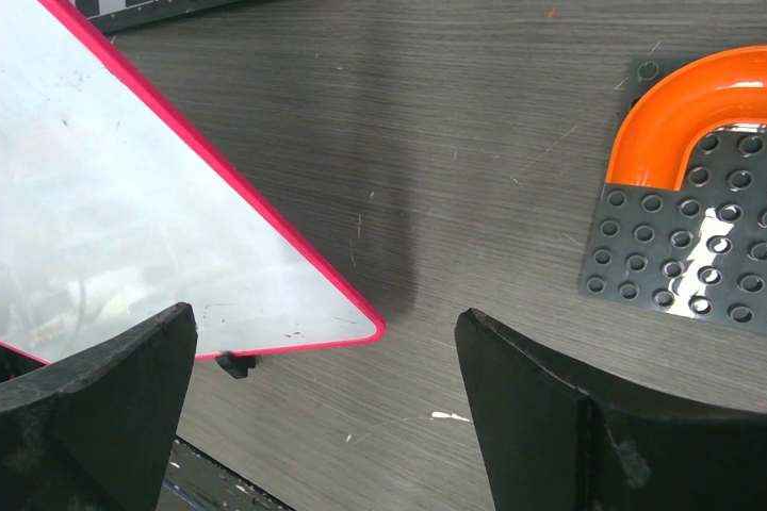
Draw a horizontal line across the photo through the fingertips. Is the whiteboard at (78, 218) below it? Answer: no
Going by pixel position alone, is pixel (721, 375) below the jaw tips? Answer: yes
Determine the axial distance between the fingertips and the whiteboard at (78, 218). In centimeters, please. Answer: 9.2
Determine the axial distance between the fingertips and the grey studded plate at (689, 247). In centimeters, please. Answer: 7.1
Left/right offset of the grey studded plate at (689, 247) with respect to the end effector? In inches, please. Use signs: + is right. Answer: 7.2
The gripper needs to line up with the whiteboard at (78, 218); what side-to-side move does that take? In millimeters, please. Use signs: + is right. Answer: -133
